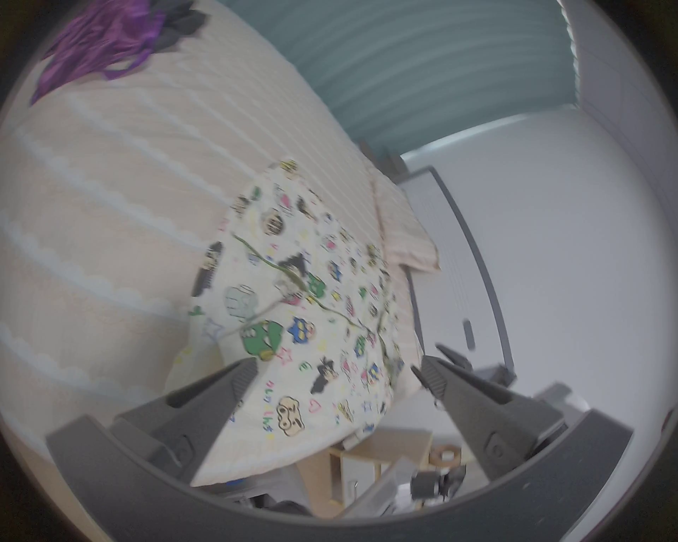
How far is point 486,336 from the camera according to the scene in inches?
27.40

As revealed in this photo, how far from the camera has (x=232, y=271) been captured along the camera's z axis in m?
0.193

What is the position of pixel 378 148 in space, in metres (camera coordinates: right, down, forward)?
(0.379, -1.149, 1.488)

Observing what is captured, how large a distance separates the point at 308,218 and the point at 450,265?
2.991 ft

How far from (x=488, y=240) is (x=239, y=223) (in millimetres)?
1188

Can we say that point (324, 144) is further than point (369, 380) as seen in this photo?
Yes

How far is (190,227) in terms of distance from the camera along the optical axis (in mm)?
159

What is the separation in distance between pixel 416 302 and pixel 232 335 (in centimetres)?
98.1

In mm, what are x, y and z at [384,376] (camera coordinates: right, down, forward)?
(112, 257, 399)

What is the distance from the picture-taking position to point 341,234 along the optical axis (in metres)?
0.450

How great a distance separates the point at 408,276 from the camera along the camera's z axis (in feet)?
3.458

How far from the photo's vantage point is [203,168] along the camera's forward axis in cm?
18.2

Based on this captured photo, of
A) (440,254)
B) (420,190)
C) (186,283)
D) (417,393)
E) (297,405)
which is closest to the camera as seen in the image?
(186,283)

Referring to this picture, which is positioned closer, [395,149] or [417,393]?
[417,393]

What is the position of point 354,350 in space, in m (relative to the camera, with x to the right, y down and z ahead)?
(0.035, 0.165, 0.358)

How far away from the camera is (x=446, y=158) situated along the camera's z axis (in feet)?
3.979

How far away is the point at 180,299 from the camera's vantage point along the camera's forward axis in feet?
0.448

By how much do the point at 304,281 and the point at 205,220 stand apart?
0.156 metres

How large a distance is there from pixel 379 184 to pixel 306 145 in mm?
629

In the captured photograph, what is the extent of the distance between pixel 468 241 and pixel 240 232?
1.137 meters

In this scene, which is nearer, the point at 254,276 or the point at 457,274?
the point at 254,276

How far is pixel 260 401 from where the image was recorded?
0.526ft

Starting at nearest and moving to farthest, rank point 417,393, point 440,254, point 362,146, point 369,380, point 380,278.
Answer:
point 369,380 < point 380,278 < point 417,393 < point 440,254 < point 362,146
